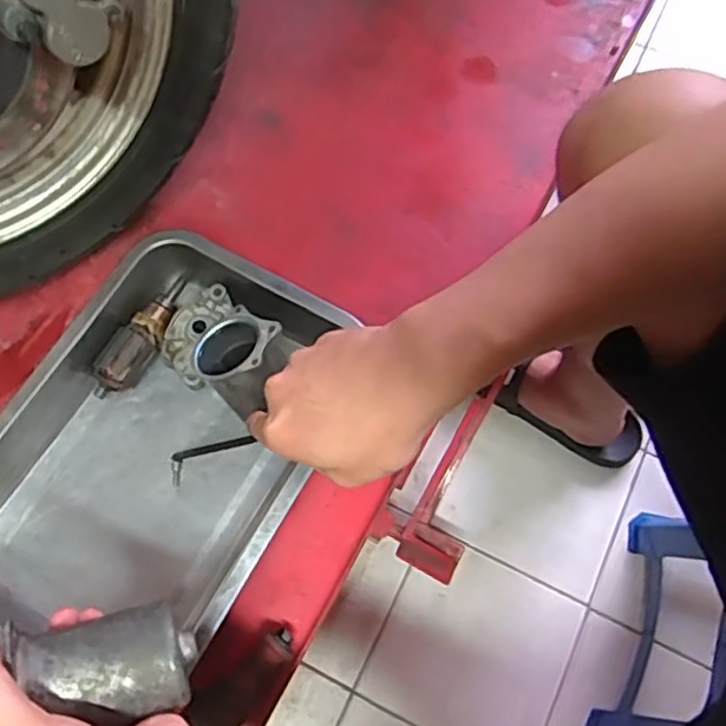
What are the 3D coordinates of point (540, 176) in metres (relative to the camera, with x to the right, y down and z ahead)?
(0.149, -0.158, 0.600)

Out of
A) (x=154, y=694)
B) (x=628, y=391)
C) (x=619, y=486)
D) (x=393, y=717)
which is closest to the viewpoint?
(x=154, y=694)

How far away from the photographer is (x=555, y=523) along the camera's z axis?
839 mm

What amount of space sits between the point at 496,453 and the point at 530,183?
1.186 feet

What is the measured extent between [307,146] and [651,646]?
2.105 feet

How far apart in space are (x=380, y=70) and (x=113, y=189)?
0.901 feet

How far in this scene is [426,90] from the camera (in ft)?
2.104

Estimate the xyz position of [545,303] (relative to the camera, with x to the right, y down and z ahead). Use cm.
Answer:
(9.0, -2.9, 35.3)

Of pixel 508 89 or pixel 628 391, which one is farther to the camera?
pixel 508 89

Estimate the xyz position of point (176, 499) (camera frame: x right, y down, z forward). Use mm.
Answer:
(-137, 101, 515)

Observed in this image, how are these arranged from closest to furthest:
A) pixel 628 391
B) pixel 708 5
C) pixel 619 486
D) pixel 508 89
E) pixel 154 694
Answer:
pixel 154 694, pixel 628 391, pixel 508 89, pixel 619 486, pixel 708 5

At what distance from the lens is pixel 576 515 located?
2.761ft

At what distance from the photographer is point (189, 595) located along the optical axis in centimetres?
48.4

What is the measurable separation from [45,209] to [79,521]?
0.753 feet

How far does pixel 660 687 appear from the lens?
77.4 cm

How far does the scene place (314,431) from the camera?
0.380m

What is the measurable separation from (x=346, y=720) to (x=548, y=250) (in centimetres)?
60.3

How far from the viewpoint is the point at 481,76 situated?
645 mm

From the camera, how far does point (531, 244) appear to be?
0.370 m

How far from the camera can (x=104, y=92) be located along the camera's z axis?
489 mm

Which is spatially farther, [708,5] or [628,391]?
[708,5]

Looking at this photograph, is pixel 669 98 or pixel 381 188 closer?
pixel 669 98

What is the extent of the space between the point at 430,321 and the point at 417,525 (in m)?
0.391
